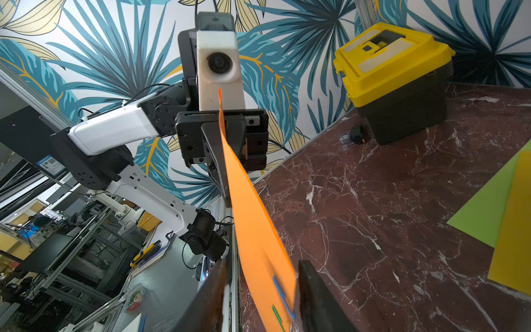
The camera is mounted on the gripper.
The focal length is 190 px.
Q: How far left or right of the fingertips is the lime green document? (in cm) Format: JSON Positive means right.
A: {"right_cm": 32.1}
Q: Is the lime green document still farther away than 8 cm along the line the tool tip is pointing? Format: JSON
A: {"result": true}
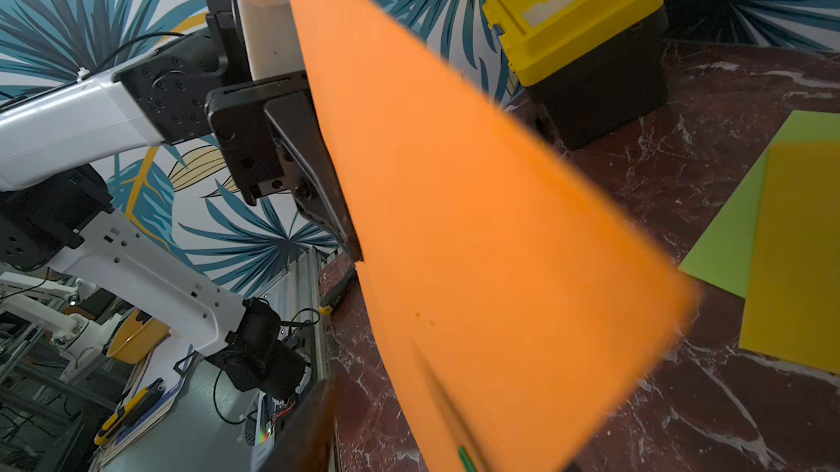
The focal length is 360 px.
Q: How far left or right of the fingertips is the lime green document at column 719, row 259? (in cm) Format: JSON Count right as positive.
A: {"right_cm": 28.0}
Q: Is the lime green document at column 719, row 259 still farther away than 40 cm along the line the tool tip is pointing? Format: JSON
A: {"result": false}
